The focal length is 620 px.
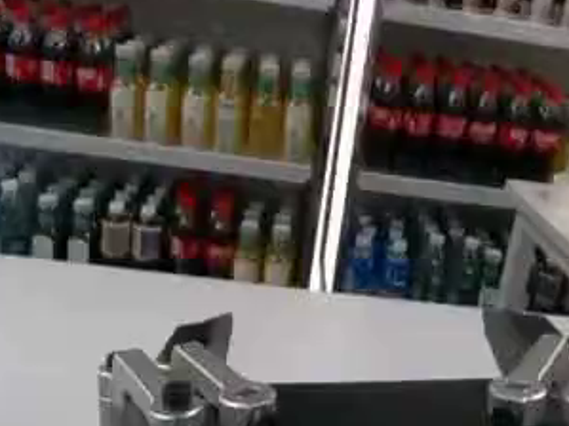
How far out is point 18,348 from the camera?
18.12 inches

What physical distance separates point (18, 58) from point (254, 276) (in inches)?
25.62

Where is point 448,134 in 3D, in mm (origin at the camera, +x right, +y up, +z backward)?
(349, 167, -1292)

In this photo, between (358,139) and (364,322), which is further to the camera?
(358,139)

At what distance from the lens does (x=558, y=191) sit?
3.420 feet

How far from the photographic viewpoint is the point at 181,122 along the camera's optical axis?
131.0 centimetres

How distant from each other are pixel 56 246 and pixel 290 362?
102.6 centimetres

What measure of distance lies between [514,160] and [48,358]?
1.118 m

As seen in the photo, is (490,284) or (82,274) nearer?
(82,274)

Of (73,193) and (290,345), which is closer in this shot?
(290,345)

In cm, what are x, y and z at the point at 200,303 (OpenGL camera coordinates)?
(-7.1, -7.8, -55.1)

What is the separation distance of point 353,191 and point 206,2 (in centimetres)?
65.5

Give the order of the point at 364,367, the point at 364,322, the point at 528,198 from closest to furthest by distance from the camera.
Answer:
the point at 364,367
the point at 364,322
the point at 528,198

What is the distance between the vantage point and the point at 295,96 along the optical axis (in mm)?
1280

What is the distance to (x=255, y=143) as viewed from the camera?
131.5 centimetres

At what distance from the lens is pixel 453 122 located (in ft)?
4.230

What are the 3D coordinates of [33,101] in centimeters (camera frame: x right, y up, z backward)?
(-51.1, 22.9, -131.9)

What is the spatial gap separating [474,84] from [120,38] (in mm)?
763

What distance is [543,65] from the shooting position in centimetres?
156.2

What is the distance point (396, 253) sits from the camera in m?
1.355

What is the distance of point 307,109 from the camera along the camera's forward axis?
4.205 feet

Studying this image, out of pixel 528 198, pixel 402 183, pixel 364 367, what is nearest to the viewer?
pixel 364 367

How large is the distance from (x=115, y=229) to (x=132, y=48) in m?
0.376
